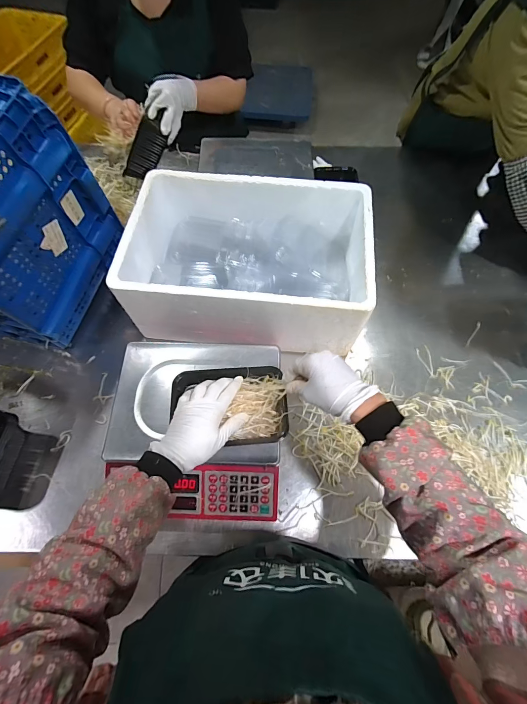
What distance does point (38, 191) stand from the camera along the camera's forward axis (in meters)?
0.56

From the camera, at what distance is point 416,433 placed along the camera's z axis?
35.2 centimetres

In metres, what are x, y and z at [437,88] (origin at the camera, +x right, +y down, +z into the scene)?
(0.470, -0.710, 0.875)

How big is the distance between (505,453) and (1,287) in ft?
3.17

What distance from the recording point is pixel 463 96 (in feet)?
2.69

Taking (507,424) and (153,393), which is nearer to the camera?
(153,393)

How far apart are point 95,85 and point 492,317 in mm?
1202

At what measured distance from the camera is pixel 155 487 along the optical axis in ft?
1.24

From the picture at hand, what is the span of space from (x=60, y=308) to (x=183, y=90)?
2.013ft

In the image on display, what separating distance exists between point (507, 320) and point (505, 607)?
711mm

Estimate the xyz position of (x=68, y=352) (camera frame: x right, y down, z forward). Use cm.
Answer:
(-44.8, 0.1, 74.7)

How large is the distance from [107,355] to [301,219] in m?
0.54

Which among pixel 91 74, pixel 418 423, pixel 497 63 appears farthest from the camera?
pixel 91 74

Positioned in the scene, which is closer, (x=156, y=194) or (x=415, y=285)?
(x=156, y=194)

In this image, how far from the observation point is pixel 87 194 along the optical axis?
651 mm

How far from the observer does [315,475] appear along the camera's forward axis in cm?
62.2

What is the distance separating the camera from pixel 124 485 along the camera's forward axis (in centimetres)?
37.9

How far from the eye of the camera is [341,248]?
782 mm

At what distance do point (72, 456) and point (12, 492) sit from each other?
12.2 cm

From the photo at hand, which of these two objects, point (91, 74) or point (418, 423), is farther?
point (91, 74)

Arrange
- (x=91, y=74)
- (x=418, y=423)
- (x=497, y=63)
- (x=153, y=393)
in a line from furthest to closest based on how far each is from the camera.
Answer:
(x=91, y=74)
(x=497, y=63)
(x=153, y=393)
(x=418, y=423)

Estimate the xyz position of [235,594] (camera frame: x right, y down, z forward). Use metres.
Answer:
(-0.027, 0.236, 0.315)

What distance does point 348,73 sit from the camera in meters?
2.06
